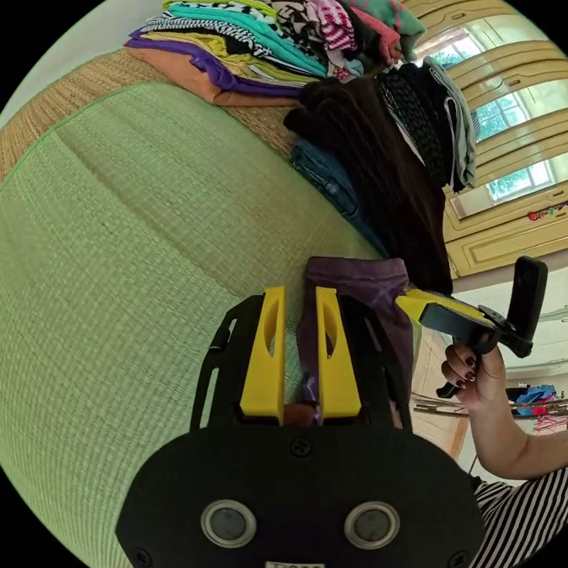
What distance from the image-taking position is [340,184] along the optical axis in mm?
308

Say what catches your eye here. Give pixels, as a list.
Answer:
- tan straw mat [50,103]
- green woven mat [121,248]

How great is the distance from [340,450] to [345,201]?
0.359 m

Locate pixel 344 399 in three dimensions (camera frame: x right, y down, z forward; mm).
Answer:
(21, 41, 61)

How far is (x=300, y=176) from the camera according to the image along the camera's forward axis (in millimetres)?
318

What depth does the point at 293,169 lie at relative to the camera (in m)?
0.312

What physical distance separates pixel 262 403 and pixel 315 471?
3.0cm

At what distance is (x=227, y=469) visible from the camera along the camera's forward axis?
0.038 meters

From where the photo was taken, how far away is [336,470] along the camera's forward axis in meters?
0.036

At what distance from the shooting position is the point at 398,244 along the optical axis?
1.125 ft

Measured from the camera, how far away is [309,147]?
0.288m

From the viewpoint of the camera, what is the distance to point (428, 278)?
355mm

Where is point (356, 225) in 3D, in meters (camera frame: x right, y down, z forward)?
(0.135, -0.114, 0.354)
